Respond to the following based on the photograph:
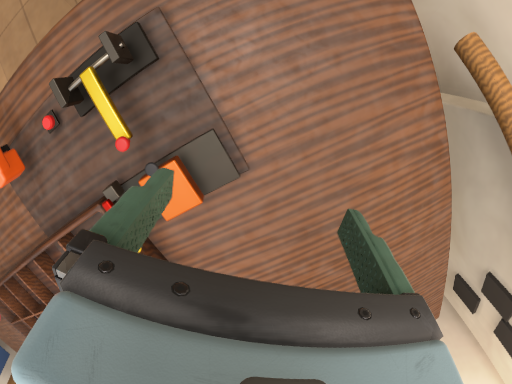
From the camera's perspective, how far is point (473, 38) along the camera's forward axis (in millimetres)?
399

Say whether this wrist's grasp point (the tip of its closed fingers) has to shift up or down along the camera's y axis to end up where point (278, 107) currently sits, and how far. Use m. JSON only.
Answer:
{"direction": "up", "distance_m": 0.155}

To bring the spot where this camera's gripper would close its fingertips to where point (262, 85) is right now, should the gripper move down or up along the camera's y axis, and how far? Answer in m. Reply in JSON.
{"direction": "up", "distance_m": 0.189}

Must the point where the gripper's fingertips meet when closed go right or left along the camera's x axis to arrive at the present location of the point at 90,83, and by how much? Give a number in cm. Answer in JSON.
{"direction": "left", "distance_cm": 23.9}

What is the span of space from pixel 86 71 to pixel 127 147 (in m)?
0.134

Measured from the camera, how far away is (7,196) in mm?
426

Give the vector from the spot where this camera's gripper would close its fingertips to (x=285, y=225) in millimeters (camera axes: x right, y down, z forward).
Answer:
(60, 64, 373)

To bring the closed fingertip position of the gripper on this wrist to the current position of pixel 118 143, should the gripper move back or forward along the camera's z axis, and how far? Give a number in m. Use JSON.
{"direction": "forward", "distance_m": 0.154}

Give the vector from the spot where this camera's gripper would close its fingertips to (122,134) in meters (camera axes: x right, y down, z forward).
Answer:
(-0.195, -0.090, 0.163)

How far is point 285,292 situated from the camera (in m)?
0.063

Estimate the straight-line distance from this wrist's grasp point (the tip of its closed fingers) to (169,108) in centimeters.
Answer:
31.7

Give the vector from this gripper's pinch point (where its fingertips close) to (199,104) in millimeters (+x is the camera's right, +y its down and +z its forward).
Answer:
(-98, -154, 239)

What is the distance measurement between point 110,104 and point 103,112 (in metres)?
0.016

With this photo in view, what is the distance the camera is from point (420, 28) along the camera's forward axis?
35.6 cm

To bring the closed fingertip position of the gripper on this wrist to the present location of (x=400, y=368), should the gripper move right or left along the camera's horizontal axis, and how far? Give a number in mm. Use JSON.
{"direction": "right", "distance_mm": 33}

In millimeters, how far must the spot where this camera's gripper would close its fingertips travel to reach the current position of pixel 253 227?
374

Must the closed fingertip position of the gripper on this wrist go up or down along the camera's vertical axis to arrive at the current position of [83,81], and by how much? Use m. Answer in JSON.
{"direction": "up", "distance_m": 0.166}

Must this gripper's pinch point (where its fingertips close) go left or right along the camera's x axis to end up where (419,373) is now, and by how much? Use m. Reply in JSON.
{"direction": "right", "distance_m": 0.038}

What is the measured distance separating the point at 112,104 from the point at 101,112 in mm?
20

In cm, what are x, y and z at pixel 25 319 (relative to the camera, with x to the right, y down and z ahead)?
(-90.2, 49.9, 57.8)
